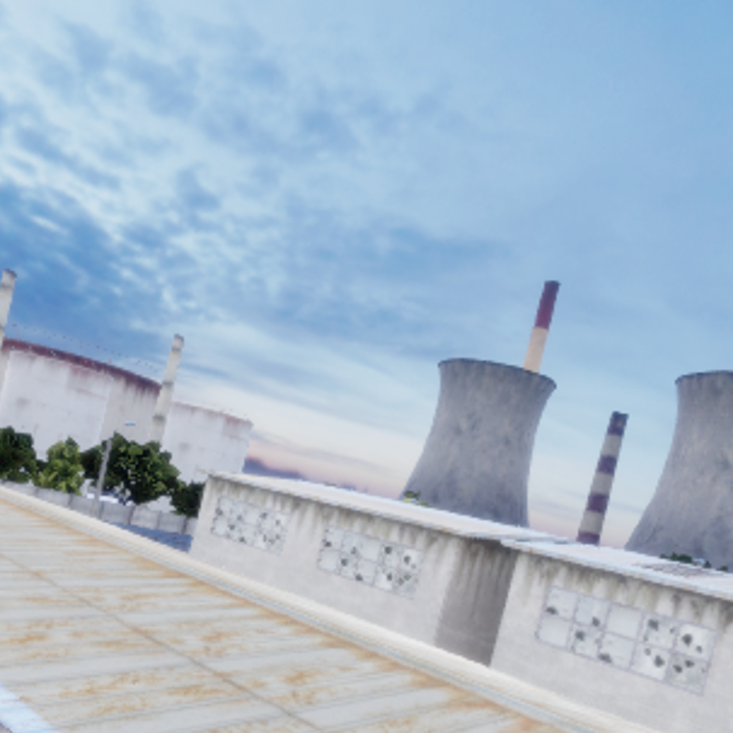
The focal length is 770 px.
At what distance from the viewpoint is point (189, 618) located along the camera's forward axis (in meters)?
11.6

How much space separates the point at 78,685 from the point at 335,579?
26343 millimetres

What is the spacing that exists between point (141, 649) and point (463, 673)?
17.8 feet

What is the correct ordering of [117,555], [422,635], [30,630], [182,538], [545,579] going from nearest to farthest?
[30,630] → [117,555] → [545,579] → [422,635] → [182,538]

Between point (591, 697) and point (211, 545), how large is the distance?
831 inches

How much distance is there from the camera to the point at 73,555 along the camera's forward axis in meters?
14.8

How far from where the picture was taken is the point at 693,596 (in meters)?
24.5

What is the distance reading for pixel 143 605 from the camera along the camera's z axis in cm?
1180

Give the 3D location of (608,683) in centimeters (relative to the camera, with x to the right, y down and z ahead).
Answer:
(788, 1057, 2503)

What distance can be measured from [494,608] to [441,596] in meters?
3.90

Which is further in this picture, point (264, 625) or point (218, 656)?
point (264, 625)

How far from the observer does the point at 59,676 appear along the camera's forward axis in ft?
26.3

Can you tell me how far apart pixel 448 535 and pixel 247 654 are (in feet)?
69.3

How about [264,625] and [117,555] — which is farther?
[117,555]

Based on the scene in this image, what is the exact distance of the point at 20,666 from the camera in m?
8.08

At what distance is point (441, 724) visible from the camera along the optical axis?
346 inches

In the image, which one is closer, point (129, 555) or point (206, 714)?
point (206, 714)

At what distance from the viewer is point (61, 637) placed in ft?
30.9

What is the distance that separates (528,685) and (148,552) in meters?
8.73

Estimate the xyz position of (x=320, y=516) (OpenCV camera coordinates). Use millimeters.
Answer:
(-2186, 7174, 35070)

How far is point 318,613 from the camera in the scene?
1556 centimetres

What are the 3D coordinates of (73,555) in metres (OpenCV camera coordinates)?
(-6.01, 3.92, 14.83)

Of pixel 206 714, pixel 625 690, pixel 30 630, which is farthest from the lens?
pixel 625 690
